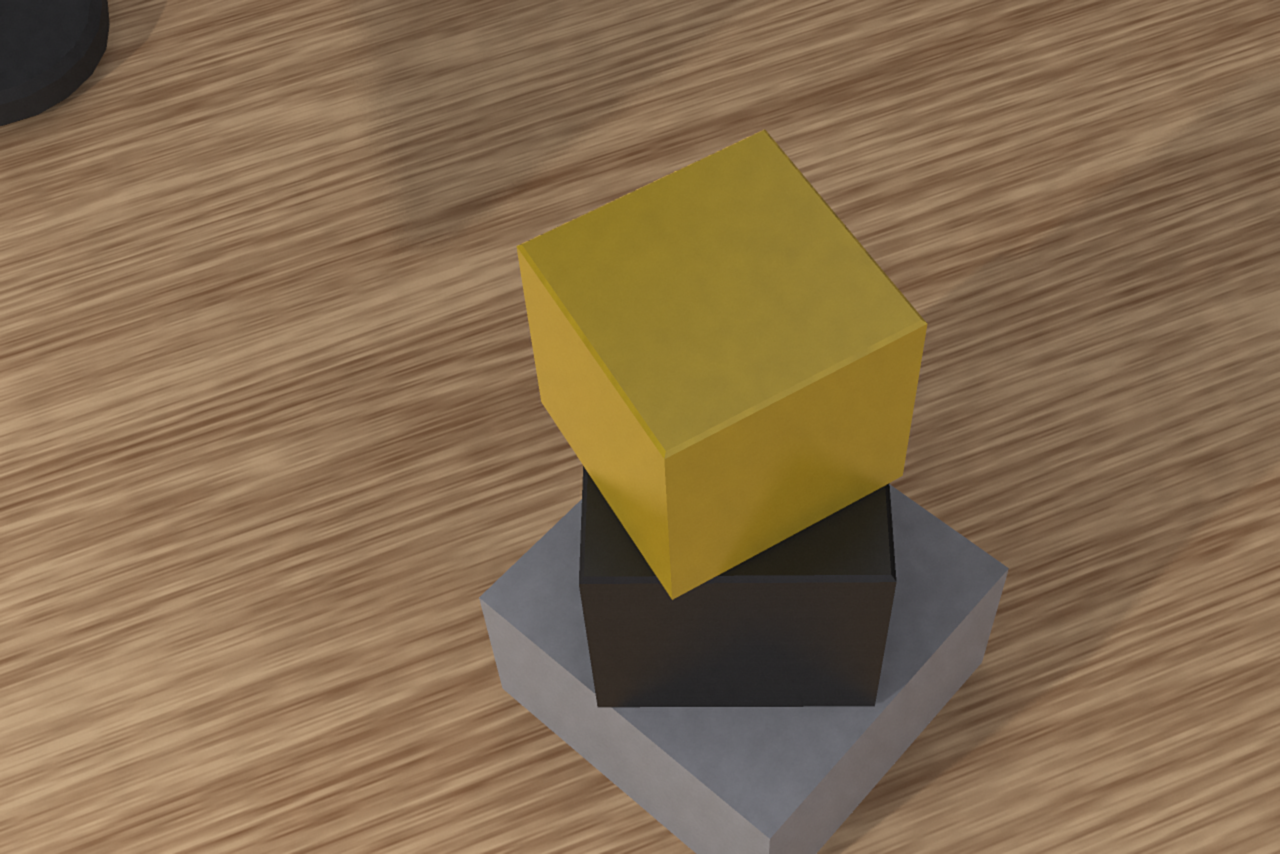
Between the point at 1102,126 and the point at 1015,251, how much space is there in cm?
4.0

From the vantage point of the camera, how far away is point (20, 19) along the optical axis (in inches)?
15.75

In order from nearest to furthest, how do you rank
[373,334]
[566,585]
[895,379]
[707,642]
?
[895,379] → [707,642] → [566,585] → [373,334]

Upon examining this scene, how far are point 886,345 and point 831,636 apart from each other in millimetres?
56

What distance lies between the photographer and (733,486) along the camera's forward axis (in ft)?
0.73

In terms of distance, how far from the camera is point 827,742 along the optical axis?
272 mm

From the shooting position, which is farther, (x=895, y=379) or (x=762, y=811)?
(x=762, y=811)

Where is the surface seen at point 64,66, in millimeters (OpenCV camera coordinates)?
(-128, -80, 393)

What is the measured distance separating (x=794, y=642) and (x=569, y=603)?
46 mm

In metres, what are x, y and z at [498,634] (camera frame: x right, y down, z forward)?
(-0.024, 0.035, 0.295)

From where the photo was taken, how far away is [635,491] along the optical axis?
22.8 centimetres

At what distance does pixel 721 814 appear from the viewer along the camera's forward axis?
0.896 ft

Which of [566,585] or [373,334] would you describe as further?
[373,334]

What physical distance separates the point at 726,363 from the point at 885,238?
0.16 m

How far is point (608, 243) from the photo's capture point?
0.734ft

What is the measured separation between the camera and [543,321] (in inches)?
9.07

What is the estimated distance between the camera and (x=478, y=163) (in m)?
0.39

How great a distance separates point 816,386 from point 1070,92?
7.97 inches

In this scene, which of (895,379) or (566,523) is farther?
(566,523)

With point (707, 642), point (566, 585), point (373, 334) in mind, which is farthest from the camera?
point (373, 334)

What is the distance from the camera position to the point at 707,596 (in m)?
0.24

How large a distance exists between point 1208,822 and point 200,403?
0.20 metres

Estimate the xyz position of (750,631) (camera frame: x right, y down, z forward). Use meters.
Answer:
(0.016, 0.029, 0.252)
